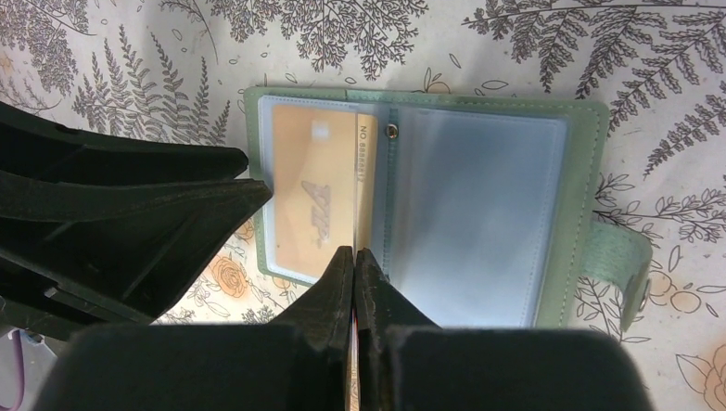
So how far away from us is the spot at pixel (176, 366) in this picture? Somewhere near 31 millimeters.
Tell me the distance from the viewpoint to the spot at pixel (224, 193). The spot at pixel (224, 193) sits about 179 millimeters away.
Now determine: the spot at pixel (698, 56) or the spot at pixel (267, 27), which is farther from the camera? The spot at pixel (267, 27), it's more distant.
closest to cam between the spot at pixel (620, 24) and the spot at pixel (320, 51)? It's the spot at pixel (620, 24).
